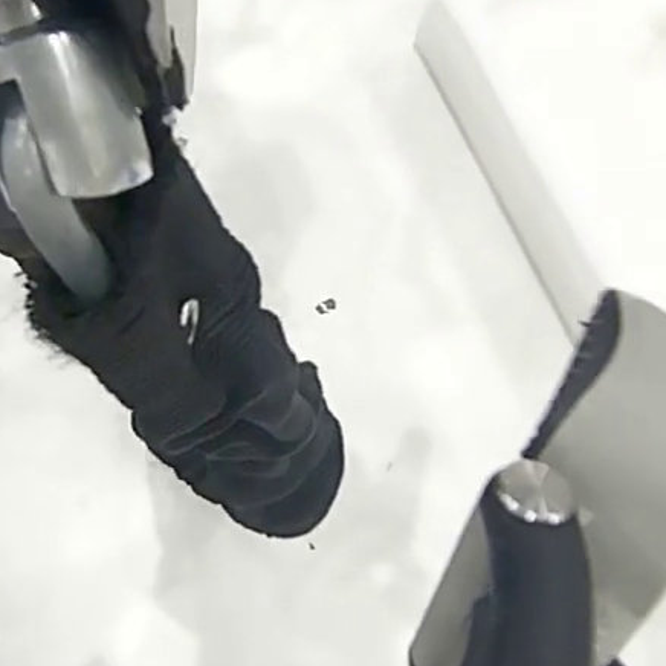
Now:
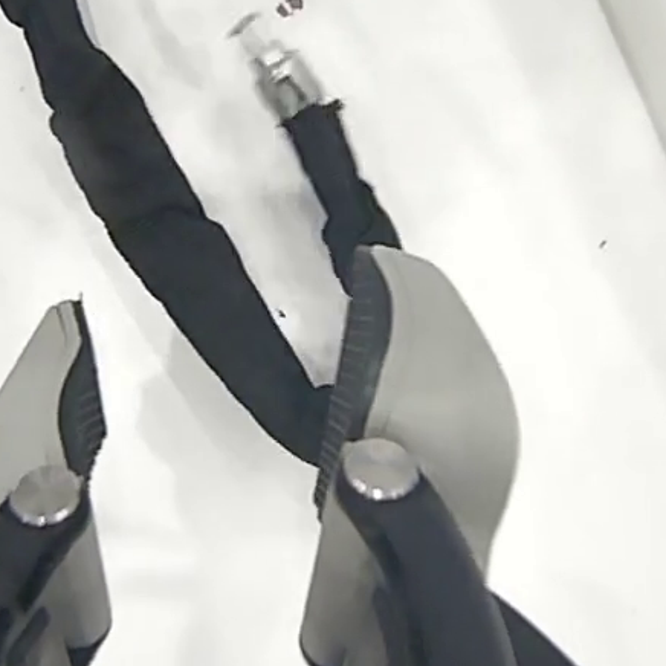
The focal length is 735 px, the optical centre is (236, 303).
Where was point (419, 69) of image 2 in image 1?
[424, 359]
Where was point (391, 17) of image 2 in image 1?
[403, 320]
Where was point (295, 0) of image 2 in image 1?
[330, 303]
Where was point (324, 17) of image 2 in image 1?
[352, 317]
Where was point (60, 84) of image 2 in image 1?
[148, 354]
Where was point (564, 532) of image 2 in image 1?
out of view
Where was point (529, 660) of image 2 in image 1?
on the gripper
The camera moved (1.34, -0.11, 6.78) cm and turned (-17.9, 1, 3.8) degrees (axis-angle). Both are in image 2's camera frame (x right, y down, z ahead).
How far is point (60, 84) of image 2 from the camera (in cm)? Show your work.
In image 1: (148, 354)
Lens distortion: small
Without the rotation = (148, 354) rotated by (17.9, -1, -3.8) degrees = (128, 127)
Shift in x = 128 - 60 = 68 px
Pixels from centre = 128 - 236 = -108 px
Depth = (focal length × move right - pixels from centre × move ahead) / shift = (735 × 1.34 - (-108) × 6.78) / 68 = (984.9 - (-732.24)) / 68 = 1717.14 / 68 = 25.3 cm
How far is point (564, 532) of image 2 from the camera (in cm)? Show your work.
In image 1: out of view, so can't triangulate
Estimated depth ≈ 25.2 cm
